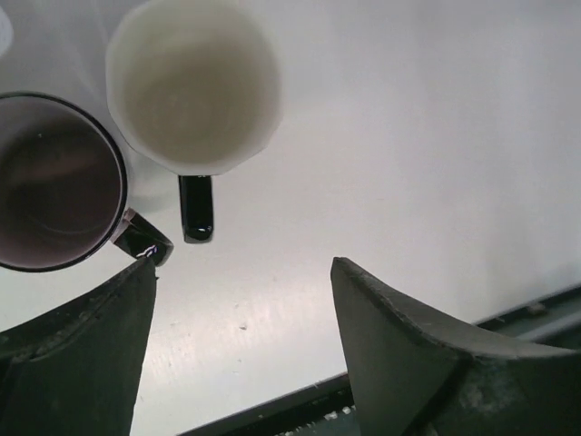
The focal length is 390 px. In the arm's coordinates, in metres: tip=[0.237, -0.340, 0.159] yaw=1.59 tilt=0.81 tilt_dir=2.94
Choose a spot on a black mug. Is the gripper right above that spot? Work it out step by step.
Black mug: pixel (30, 181)
Going straight down, the gripper lands at: (201, 224)
Error right in the picture ≈ -0.114 m
Error up in the picture ≈ 0.033 m
Picture right, in the arm's axes = (cos(yaw), sin(yaw)) = (cos(1.59), sin(1.59)) = (-0.019, 1.000)
Picture up, in the arm's axes = (-sin(yaw), cos(yaw)) = (-1.000, -0.019)
Move = error right × picture right + error up × picture up = -0.114 × (-0.019, 1.000) + 0.033 × (-1.000, -0.019) = (-0.031, -0.115) m
Target = tip + move = (0.237, -0.340) + (-0.031, -0.115) = (0.206, -0.455) m
Length of the move = √((-0.031)² + (-0.115)²) = 0.119 m
Lined up (within 0.02 m)? 0.119 ≥ 0.02, so no
